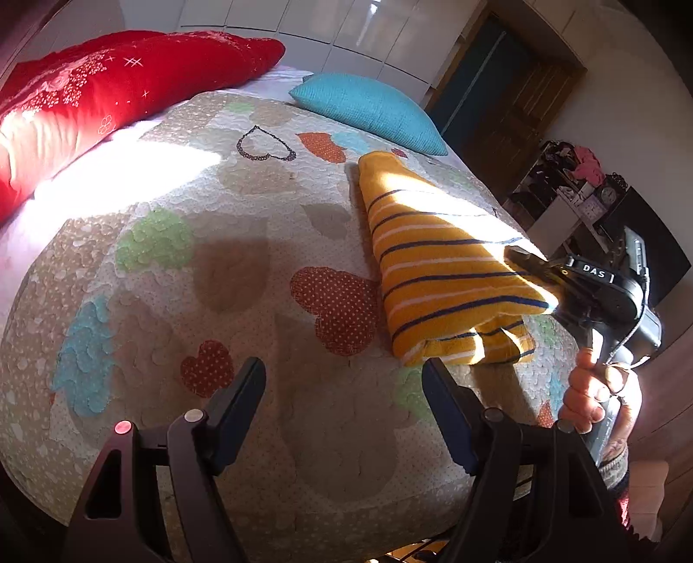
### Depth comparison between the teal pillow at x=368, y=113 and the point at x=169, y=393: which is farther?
teal pillow at x=368, y=113

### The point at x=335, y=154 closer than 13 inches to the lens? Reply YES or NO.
NO

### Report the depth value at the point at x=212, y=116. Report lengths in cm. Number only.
39.0

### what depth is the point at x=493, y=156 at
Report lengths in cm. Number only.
233.1

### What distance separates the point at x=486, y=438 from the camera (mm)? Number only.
64

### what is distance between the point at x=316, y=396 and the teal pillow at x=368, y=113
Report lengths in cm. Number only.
62.7

